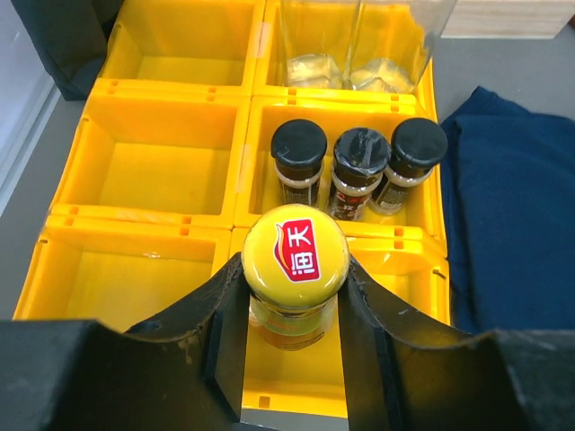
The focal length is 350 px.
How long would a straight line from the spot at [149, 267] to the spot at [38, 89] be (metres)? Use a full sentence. The spot at [38, 89] lies at a distance from the spot at [149, 267] of about 0.328 m.
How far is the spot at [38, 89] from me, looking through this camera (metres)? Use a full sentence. Seen from the camera, the spot at [38, 89] lies at a depth of 0.461 m.
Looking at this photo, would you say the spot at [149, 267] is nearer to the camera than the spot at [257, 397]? No.
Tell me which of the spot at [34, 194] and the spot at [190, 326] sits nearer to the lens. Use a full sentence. Comparing how far the spot at [34, 194] and the spot at [190, 326] are from the camera, the nearer is the spot at [190, 326].
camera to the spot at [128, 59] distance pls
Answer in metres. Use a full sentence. The camera sees the spot at [128, 59] at a depth of 0.388 m.
